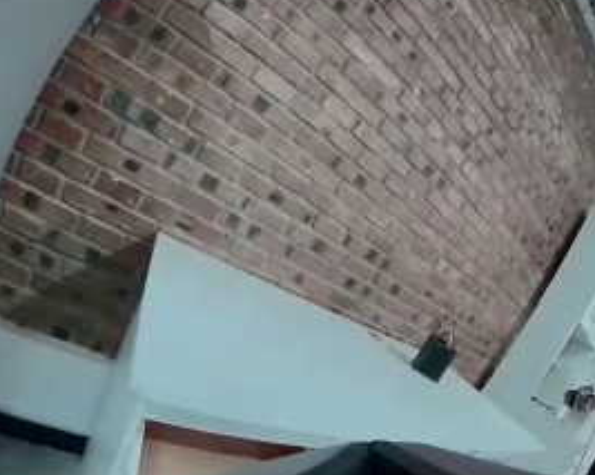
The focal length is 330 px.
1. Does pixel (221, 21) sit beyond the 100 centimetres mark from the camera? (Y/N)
N.
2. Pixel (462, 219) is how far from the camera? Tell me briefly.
Depth: 122.5 centimetres.
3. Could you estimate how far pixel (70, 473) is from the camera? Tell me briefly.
Estimated at 77.5 centimetres.
